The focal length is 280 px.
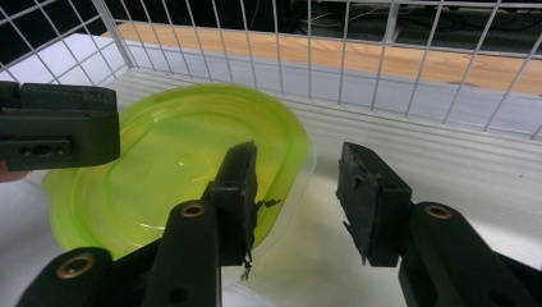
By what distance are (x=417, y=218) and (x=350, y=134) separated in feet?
0.47

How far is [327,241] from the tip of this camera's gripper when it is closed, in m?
0.06

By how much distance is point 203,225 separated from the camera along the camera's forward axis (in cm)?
6.0

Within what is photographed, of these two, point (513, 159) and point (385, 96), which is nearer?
point (513, 159)

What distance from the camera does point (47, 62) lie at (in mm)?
378

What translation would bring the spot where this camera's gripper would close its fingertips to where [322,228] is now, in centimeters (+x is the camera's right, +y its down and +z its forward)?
(2.1, 3.6, 4.4)

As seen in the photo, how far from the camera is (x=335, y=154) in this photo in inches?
7.54

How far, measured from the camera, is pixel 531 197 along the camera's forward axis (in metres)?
0.15

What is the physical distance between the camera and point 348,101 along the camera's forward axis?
0.758 feet

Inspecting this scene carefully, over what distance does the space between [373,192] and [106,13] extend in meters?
0.31

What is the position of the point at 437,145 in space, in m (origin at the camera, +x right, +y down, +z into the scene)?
(0.113, -0.005, 0.187)

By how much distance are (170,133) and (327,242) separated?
10.3 cm

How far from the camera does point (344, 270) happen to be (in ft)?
0.46

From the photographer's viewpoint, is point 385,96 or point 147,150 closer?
point 147,150

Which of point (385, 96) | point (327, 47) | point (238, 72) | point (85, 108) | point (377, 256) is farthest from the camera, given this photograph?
point (327, 47)

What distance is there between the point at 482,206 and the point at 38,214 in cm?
29.4

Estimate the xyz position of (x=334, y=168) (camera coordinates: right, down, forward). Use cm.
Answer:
(4.2, 1.0, 18.4)

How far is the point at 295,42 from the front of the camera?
36.7cm

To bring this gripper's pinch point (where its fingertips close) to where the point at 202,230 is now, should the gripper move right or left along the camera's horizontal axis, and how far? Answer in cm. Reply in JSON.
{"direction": "left", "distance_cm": 2.3}

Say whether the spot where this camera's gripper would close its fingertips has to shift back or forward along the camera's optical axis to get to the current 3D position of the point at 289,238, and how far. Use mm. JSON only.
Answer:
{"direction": "forward", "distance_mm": 42}

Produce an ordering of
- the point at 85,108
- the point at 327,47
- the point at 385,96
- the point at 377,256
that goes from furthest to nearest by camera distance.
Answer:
the point at 327,47 → the point at 385,96 → the point at 85,108 → the point at 377,256

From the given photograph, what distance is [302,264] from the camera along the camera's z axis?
14.5cm

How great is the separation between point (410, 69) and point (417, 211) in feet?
0.95

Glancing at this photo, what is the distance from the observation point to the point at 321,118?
0.22m

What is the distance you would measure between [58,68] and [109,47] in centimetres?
6.9

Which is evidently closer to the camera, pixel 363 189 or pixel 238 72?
pixel 363 189

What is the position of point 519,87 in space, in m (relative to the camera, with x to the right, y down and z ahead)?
(0.225, -0.059, 0.249)
